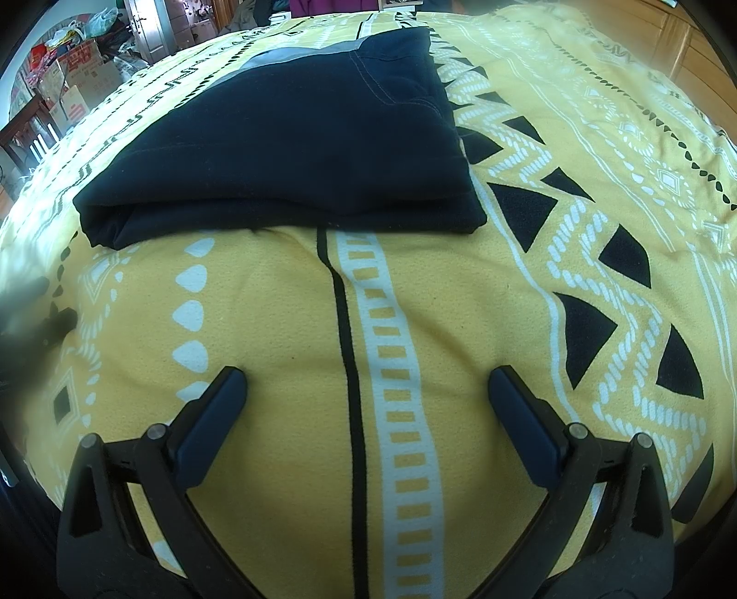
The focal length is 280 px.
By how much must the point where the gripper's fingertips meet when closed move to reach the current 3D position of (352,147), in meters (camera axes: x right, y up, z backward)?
(-0.007, 0.111, -0.001)

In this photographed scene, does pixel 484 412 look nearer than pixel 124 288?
Yes

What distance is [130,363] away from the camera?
9.9cm

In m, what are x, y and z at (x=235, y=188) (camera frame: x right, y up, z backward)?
(-0.064, 0.053, -0.124)

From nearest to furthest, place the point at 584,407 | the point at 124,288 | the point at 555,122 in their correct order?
the point at 584,407 < the point at 124,288 < the point at 555,122

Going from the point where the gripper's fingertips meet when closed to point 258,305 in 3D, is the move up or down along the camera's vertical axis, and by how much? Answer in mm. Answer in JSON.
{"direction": "up", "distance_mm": 33}

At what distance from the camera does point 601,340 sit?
0.310 feet

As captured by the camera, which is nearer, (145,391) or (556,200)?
(145,391)

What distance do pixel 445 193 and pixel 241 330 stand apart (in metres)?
0.106

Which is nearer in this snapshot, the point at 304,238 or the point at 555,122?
the point at 304,238

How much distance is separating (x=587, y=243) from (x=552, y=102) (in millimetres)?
253

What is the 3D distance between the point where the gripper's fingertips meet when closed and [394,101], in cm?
16.5

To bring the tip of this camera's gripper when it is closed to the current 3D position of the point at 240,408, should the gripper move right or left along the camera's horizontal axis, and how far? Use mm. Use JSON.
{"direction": "left", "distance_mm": 44}

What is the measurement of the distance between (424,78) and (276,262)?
7.30 inches

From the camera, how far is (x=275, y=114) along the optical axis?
5.68 inches

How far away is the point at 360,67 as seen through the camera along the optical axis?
0.181m

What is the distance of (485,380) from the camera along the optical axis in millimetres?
94

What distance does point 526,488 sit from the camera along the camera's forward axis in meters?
0.075

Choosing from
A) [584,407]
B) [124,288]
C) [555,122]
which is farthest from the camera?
[555,122]

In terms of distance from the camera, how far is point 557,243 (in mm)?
120

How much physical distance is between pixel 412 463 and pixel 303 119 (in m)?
0.176

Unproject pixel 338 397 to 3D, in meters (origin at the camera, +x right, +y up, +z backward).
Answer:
(-0.009, -0.034, -0.093)

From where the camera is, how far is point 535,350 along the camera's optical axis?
0.097 meters

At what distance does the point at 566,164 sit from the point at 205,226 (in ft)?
0.823

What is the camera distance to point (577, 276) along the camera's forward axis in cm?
11.1

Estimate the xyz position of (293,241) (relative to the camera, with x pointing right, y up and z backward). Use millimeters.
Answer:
(-32, 25, -126)
